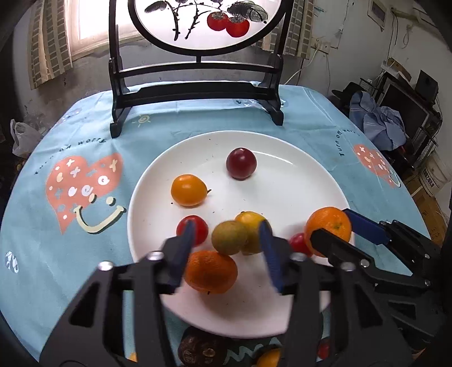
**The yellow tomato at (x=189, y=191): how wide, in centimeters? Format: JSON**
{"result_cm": 3.7}

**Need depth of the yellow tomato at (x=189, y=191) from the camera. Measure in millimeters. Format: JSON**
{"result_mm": 175}

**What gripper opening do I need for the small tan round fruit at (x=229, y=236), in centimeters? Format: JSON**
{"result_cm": 2.7}

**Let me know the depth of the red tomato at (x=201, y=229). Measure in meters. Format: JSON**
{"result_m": 0.155}

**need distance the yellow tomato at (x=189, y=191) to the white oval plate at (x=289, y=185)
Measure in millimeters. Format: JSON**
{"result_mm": 138}

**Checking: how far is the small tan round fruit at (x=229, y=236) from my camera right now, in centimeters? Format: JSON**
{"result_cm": 11.8}

